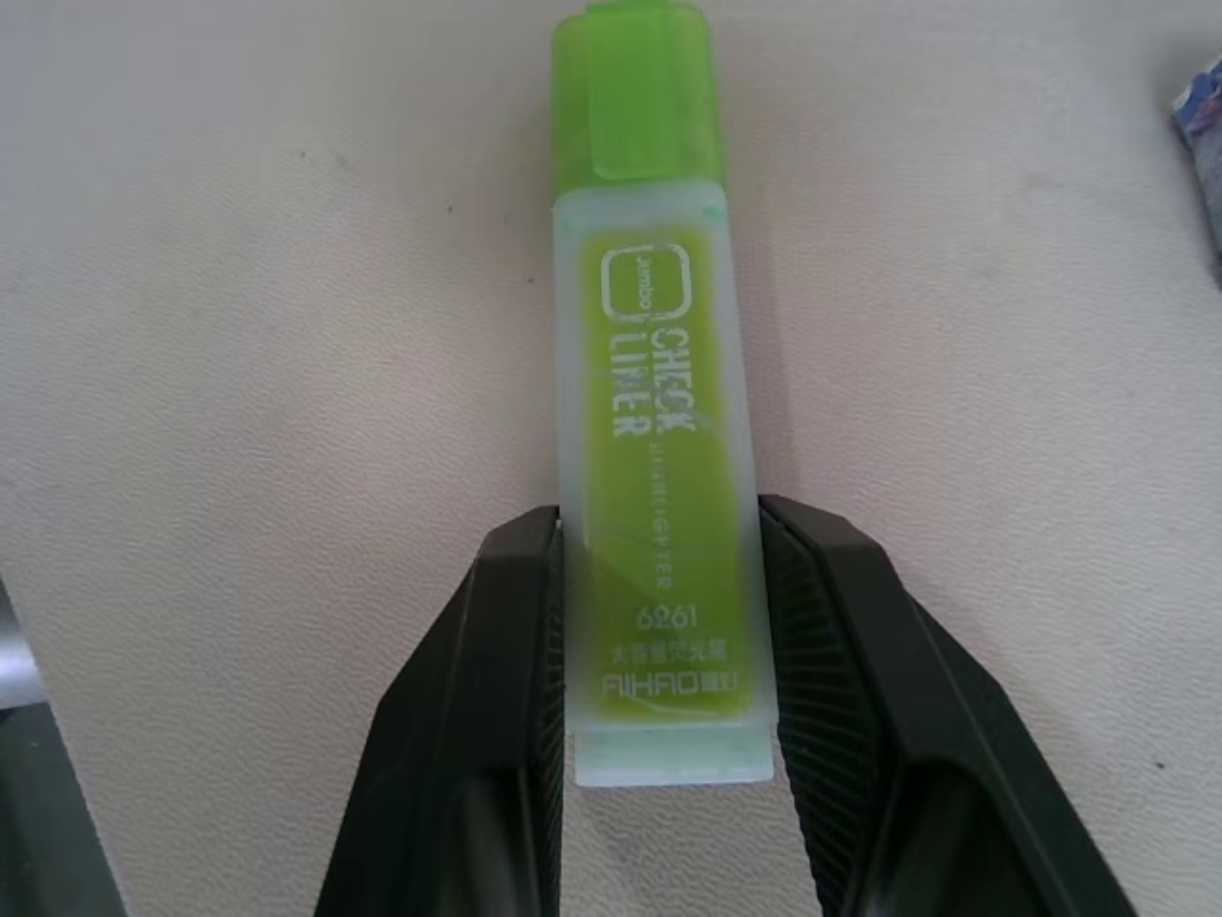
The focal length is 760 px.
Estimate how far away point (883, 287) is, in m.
0.12
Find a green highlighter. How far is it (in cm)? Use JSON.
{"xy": [669, 654], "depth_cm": 8.4}
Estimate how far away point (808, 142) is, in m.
0.12
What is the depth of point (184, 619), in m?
0.11
